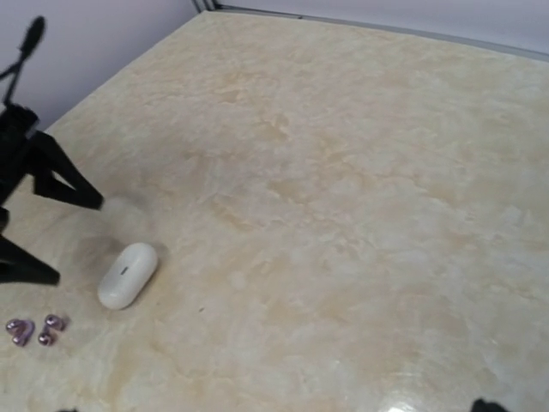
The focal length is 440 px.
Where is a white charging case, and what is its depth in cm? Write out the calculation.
Pixel: (132, 269)
Edges: (105, 306), (149, 245)
Apparent size = √((149 - 105)² + (306 - 245)²) = 75 px
Real size ≈ 6.7 cm
Depth = focal length × real size / apparent size = 440 × 6.7 / 75 = 39.3 cm
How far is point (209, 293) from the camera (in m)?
0.354
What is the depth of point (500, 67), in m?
0.415
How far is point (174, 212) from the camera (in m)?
0.439
